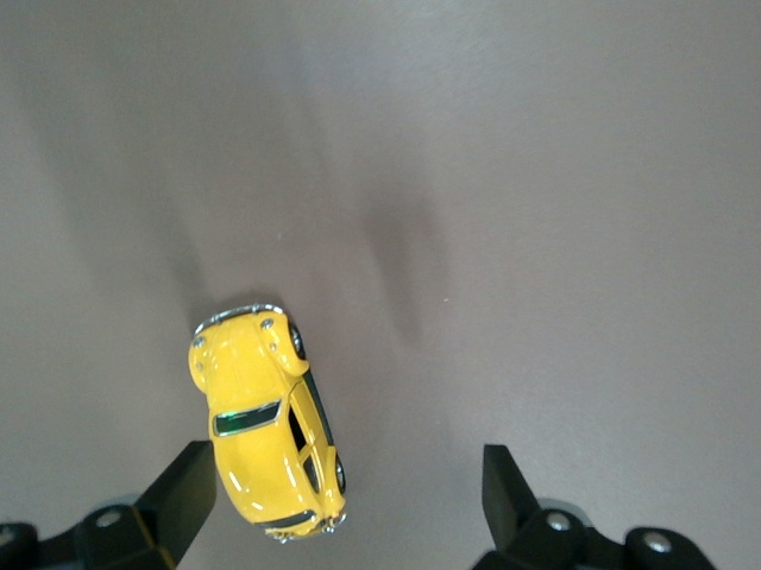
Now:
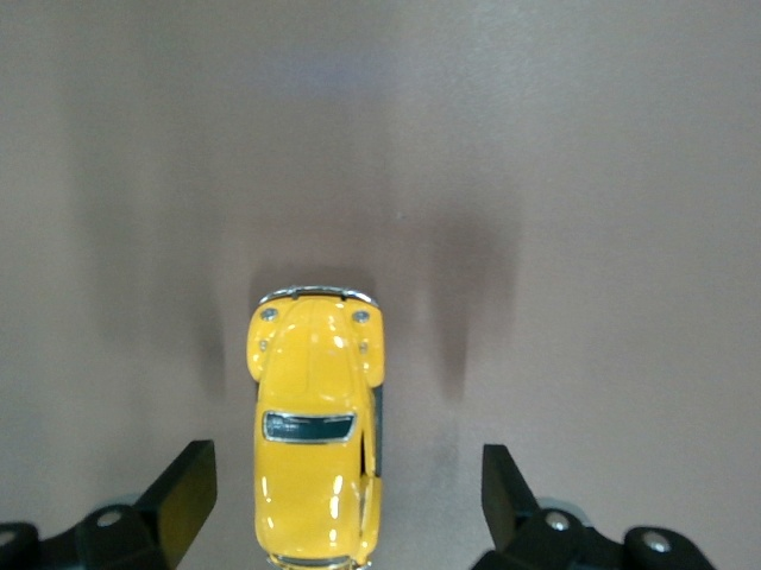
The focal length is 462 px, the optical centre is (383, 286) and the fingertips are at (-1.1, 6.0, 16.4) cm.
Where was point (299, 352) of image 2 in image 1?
[226, 364]
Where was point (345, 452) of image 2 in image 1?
[277, 429]
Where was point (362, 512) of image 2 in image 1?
[312, 474]
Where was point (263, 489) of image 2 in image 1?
[226, 473]
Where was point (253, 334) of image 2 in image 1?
[192, 359]
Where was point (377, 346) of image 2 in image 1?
[285, 342]
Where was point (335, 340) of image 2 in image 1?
[251, 348]
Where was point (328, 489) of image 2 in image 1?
[273, 461]
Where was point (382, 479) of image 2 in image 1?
[334, 445]
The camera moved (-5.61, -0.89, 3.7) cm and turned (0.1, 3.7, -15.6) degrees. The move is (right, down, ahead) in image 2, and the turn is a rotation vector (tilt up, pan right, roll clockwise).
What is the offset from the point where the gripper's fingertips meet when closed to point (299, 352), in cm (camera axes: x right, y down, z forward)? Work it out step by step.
Match in image 1: (226, 364)
Lens distortion: small
Without the rotation = (226, 364) rotated by (-0.1, -3.7, 15.6) degrees = (176, 316)
Shift in x = 176 - 299 = -123 px
Pixels from centre = 176 - 383 = -207 px
Depth = (focal length · move right - pixels from centre · move ahead) / shift = (462 · (-5.61) - (-207) · 3.7) / (-123) = (-2591.82 - (-765.9)) / (-123) = -1825.92 / (-123) = 14.8 cm
Right of the camera = (x - centre x) · depth / focal length = (299 - 383) · 14.8 / 462 = -2.7 cm
Down from the camera = (y - centre y) · depth / focal length = (352 - 286) · 14.8 / 462 = 2.1 cm
Offset = (right, down, depth) - fingertips = (-2.7, 2.1, 14.8) - (-1.1, 6.0, 16.4) = (-1.6, -3.9, -1.6) cm
Is that point where the fingertips would close? no
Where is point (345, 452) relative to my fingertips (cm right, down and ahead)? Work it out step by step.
Match in image 1: (277, 429)
Lens distortion: small
Without the rotation = (277, 429) rotated by (-0.1, -3.7, 15.6) degrees = (210, 394)
Shift in x = 210 - 345 = -135 px
Pixels from centre = 210 - 383 = -173 px
Depth = (focal length · move right - pixels from centre · move ahead) / shift = (462 · (-5.61) - (-173) · 3.7) / (-135) = (-2591.82 - (-640.1)) / (-135) = -1951.72 / (-135) = 14.5 cm
Right of the camera = (x - centre x) · depth / focal length = (345 - 383) · 14.5 / 462 = -1.2 cm
Down from the camera = (y - centre y) · depth / focal length = (452 - 286) · 14.5 / 462 = 5.2 cm
Offset = (right, down, depth) - fingertips = (-1.2, 5.2, 14.5) - (-1.1, 6.0, 16.4) = (-0.1, -0.8, -1.9) cm
Is that point where the fingertips would close? maybe
